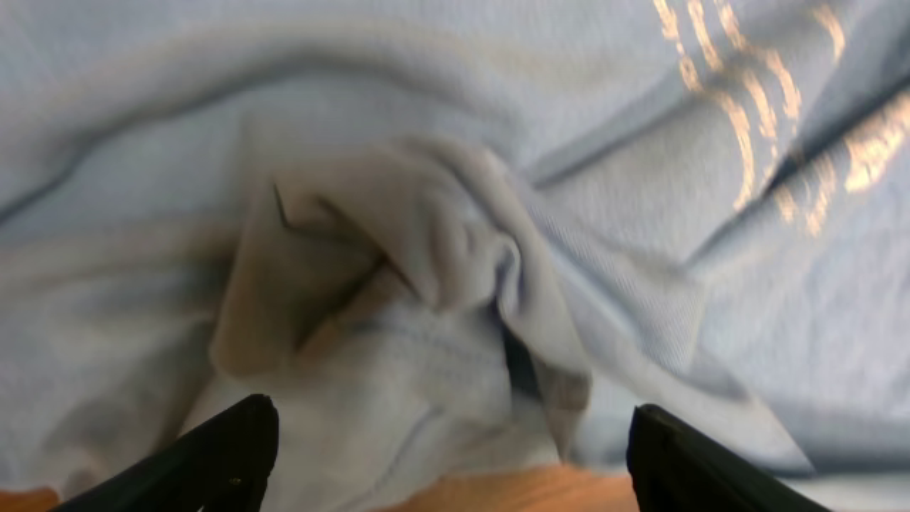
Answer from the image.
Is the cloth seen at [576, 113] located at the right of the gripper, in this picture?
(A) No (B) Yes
B
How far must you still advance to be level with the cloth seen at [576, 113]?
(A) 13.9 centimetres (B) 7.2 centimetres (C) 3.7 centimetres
B
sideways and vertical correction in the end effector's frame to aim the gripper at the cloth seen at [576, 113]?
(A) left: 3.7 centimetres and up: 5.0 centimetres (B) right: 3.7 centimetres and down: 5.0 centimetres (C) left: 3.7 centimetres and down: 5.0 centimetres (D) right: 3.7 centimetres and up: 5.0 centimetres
D
